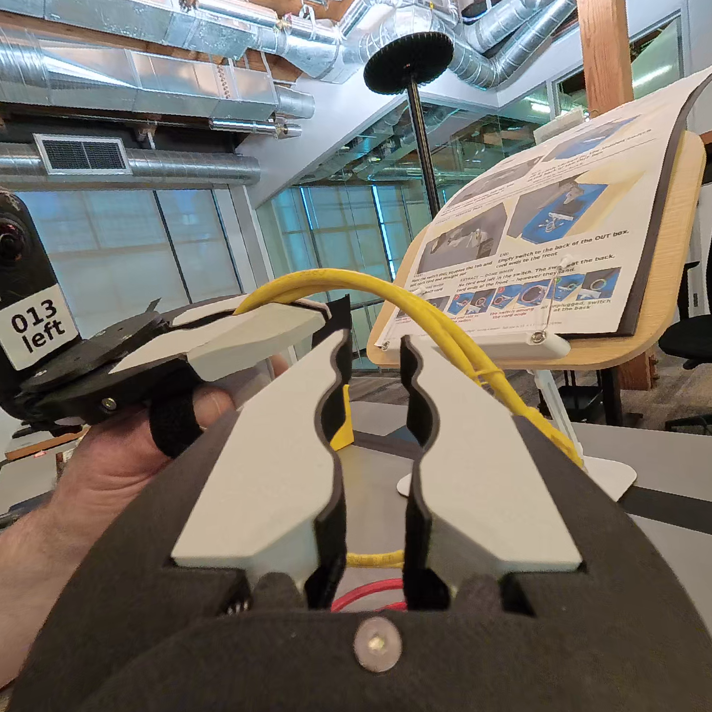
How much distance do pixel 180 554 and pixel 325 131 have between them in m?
4.51

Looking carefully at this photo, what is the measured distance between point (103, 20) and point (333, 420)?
3391 mm

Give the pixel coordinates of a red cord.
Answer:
[364,588]

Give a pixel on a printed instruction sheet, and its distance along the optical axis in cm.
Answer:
(541, 251), 37.6 cm

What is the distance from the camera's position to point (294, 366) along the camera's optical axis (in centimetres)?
11.1

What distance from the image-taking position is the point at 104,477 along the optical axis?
195 millimetres

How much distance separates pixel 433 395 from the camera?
3.90 inches

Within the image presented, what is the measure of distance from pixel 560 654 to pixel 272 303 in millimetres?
151

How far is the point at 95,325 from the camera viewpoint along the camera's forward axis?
4.53 m

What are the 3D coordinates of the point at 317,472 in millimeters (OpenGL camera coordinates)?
(-7, -24, -78)

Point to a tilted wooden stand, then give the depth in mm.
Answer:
[667,312], 261 mm

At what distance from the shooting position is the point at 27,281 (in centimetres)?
20.0

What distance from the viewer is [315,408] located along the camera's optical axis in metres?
0.10

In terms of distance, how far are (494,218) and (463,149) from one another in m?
5.24

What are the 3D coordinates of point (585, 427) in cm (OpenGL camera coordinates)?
(31.6, -10.0, -51.7)

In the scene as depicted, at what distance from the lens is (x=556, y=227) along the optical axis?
1.236ft

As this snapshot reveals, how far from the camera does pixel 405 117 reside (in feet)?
15.24
